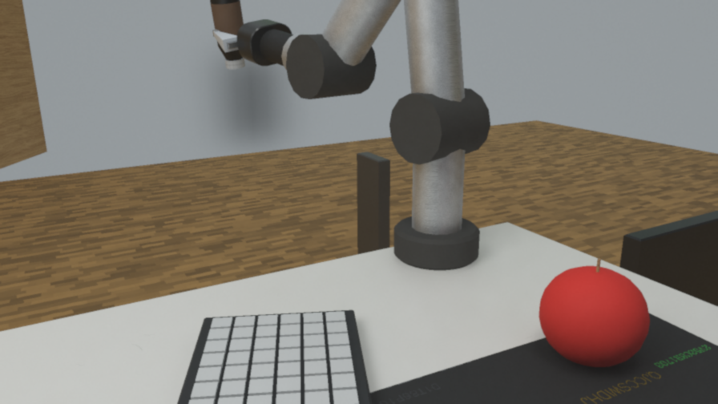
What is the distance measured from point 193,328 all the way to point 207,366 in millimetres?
94

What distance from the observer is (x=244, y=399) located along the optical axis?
1.303 ft

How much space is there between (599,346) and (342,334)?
0.627 ft

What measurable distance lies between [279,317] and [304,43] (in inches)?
12.75

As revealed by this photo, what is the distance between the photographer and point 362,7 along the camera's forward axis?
63.2 centimetres

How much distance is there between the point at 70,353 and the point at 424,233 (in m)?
0.358

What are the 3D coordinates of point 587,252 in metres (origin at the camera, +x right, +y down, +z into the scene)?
(1.045, 0.232, 2.704)

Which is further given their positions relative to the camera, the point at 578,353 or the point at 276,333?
the point at 276,333

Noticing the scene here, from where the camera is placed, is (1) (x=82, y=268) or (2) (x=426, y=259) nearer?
(2) (x=426, y=259)

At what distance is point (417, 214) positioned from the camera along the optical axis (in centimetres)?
64.7

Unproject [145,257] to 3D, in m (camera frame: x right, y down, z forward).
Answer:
(-0.970, 0.253, 2.691)

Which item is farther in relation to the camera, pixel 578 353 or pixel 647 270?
pixel 647 270

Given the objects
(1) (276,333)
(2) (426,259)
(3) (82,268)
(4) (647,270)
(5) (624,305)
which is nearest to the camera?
(5) (624,305)

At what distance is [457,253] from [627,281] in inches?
8.27

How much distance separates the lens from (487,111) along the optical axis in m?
0.630

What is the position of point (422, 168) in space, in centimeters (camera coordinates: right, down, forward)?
(6.8, -3.5, 62.8)

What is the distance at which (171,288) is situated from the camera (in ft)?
7.805

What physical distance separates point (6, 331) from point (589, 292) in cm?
48.5

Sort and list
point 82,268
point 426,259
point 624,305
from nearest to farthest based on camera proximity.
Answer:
1. point 624,305
2. point 426,259
3. point 82,268

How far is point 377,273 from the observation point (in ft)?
2.063

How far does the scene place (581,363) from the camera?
1.459 ft

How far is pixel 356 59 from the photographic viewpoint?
0.676 meters

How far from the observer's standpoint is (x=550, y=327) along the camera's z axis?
44.6cm
